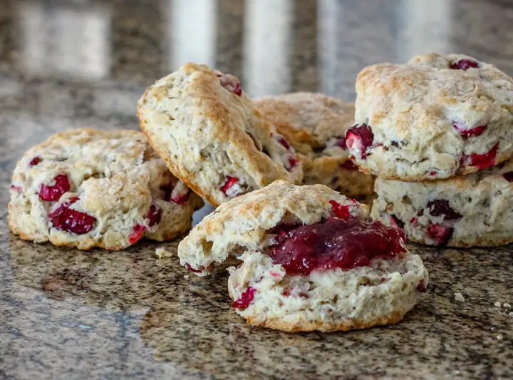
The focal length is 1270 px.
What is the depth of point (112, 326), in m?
0.423
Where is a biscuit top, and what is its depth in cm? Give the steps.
Pixel: (258, 222)
Endpoints: (178, 250), (339, 193)
Size in the image = √((339 − 178)² + (250 − 193)²) = 171 px
Actual size ≈ 5.8 cm
Depth = focal length × actual size / size in the image = 1270 × 5.8 / 171 = 43.1 cm
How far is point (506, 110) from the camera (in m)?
0.469
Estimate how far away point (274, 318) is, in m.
0.416
